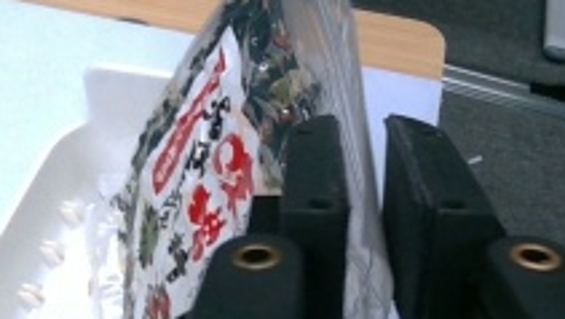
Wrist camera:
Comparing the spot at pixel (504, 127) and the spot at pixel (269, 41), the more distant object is the spot at pixel (504, 127).
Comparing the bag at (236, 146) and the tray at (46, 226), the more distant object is the tray.
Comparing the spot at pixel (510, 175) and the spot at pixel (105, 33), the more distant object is the spot at pixel (510, 175).
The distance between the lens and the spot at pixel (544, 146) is 121.2 cm.
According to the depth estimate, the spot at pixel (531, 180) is 116.3 cm from the camera.
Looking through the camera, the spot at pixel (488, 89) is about 128.9 cm away.
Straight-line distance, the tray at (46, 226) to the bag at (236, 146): 16.7 cm.
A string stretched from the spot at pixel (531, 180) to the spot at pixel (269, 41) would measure 110.2 cm.
